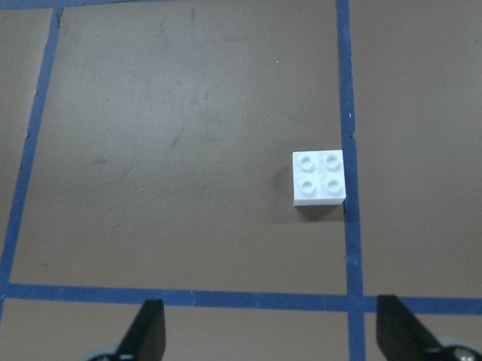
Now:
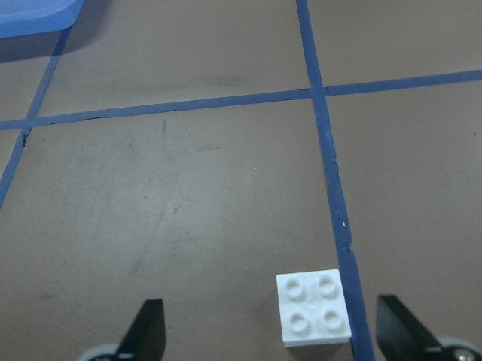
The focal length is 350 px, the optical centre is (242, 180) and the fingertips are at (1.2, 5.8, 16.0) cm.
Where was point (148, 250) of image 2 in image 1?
[185, 129]
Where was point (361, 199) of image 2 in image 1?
[368, 95]
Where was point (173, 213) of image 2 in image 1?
[204, 98]
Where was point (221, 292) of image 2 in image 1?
[246, 164]
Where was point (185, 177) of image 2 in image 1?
[214, 66]
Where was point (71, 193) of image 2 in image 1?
[112, 75]
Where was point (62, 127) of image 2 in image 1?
[93, 9]
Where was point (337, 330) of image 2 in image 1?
[336, 193]
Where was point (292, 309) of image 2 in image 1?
[303, 177]
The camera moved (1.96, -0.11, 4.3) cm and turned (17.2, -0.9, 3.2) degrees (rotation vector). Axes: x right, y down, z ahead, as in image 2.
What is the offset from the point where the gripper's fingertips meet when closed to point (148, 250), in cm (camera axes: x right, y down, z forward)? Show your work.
Match in image 1: (185, 129)
Lens distortion: small
Corrected for the turn = (185, 129) rotated by (-17.2, 0.9, -3.2) degrees = (191, 238)
Disparity in x = 191 - 148 = 43 px
Pixels from centre = 191 - 242 = -51 px
Depth = (focal length * move right - pixels from centre * move ahead) / disparity = (350 * 1.96 - (-51) * 4.3) / 43 = (686 - (-219.3)) / 43 = 905.3 / 43 = 21.1 cm
Right of the camera = (x - centre x) * depth / focal length = (148 - 242) * 21.1 / 350 = -5.7 cm
Down from the camera = (y - centre y) * depth / focal length = (250 - 180) * 21.1 / 350 = 4.2 cm
From the fingertips = (right, down, depth) - fingertips = (-5.7, 4.2, 21.1) - (1.2, 5.8, 16.0) = (-6.9, -1.6, 5.1) cm
Would closing now pinch that exact spot? no
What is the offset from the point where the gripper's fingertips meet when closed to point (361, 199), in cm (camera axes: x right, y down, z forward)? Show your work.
Match in image 1: (368, 95)
Lens distortion: small
Corrected for the turn = (368, 95) rotated by (-17.2, 0.9, -3.2) degrees = (369, 195)
Disparity in x = 369 - 361 = 8 px, too small to triangulate
Depth ~ 21.7 cm
Right of the camera = (x - centre x) * depth / focal length = (361 - 242) * 21.7 / 350 = 7.4 cm
Down from the camera = (y - centre y) * depth / focal length = (199 - 180) * 21.7 / 350 = 1.2 cm
From the fingertips = (right, down, depth) - fingertips = (7.4, 1.2, 21.7) - (1.2, 5.8, 16.0) = (6.2, -4.6, 5.7) cm
Would closing now pinch that exact spot? no
